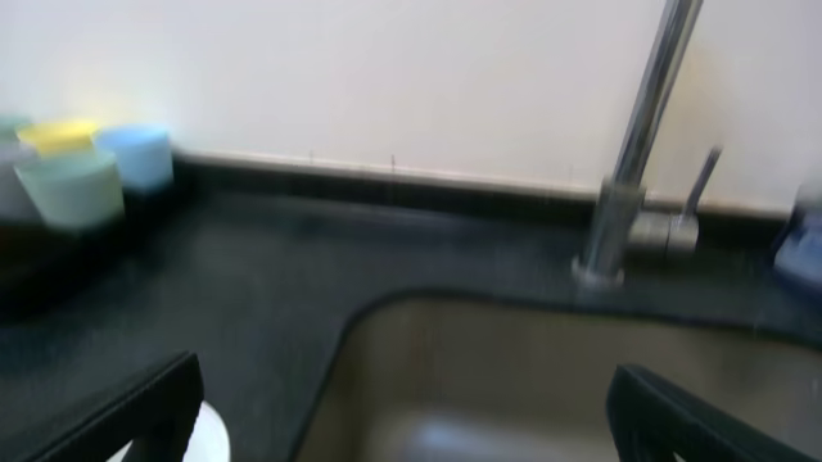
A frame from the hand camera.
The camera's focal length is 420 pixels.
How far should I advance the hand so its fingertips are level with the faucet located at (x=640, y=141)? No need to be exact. ~0.26m
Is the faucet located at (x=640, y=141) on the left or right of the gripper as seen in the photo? right
